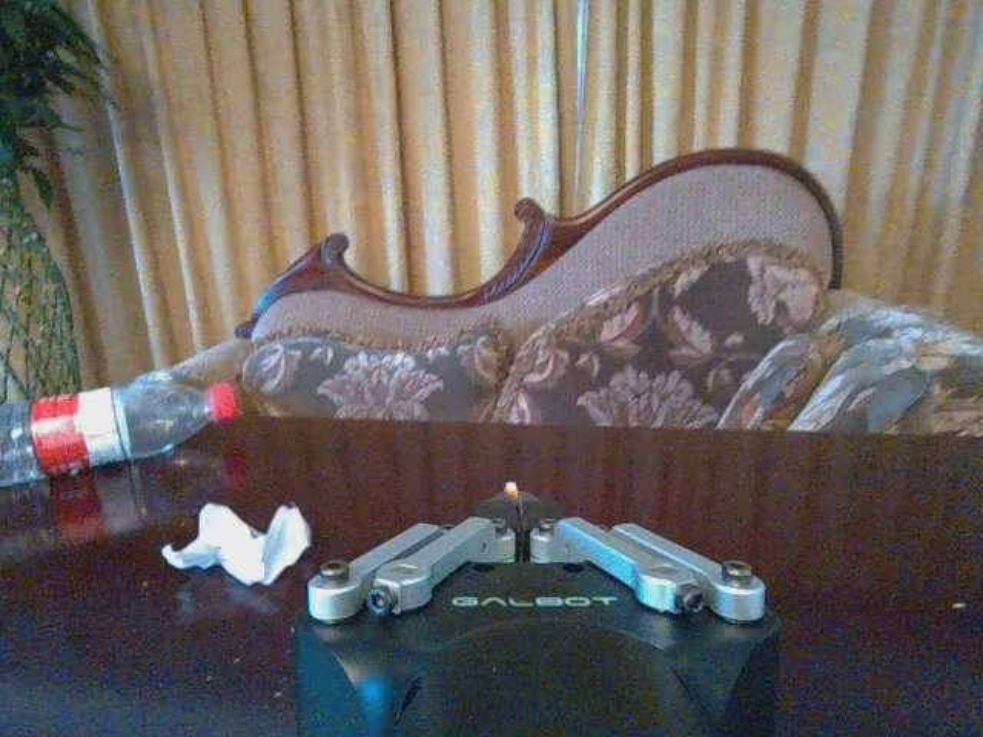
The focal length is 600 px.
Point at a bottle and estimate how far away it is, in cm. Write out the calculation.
Position in the image: (52, 436)
Endpoints: (106, 387), (122, 459)
Apparent span = √((122 - 106)² + (459 - 387)²) = 74 px
Real span ≈ 5.9 cm
Depth = focal length · real span / apparent span = 600 · 5.9 / 74 = 47.8 cm
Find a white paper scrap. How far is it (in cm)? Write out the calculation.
Position in the image: (254, 556)
Endpoints: (191, 543), (308, 545)
Apparent span = √((308 - 191)² + (545 - 543)²) = 117 px
Real span ≈ 6.5 cm
Depth = focal length · real span / apparent span = 600 · 6.5 / 117 = 33.3 cm
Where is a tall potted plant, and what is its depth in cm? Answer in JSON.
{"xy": [49, 60], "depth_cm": 177.5}
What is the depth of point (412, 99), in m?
2.082
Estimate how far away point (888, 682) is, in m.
0.257
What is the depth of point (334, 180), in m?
2.199
